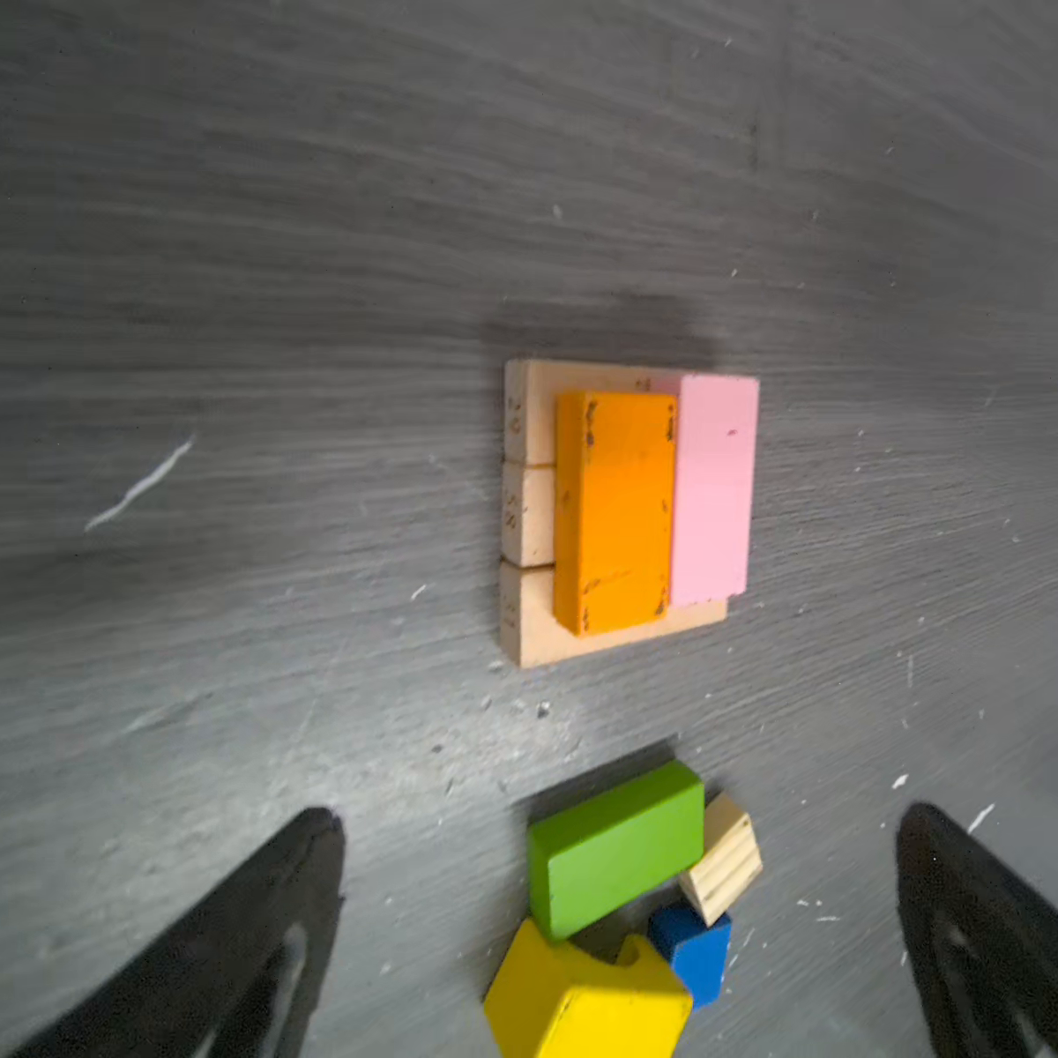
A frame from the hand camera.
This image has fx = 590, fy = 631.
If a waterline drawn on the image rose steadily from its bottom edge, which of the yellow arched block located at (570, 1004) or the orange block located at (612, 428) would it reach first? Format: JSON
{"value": "the yellow arched block"}
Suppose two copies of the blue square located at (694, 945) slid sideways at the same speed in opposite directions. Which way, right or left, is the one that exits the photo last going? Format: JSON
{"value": "left"}
